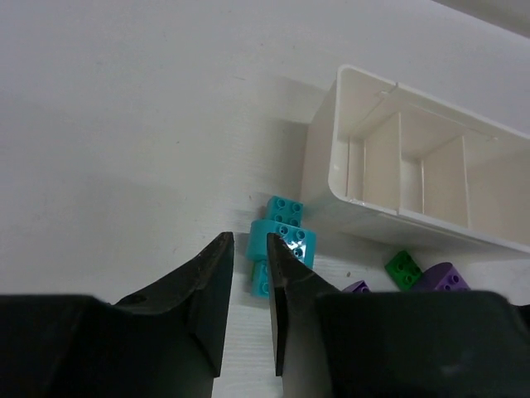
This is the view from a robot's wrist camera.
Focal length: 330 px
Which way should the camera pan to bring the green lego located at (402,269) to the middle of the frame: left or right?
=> Right
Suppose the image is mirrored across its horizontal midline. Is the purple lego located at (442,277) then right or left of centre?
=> Right
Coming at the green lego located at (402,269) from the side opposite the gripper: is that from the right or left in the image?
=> Right
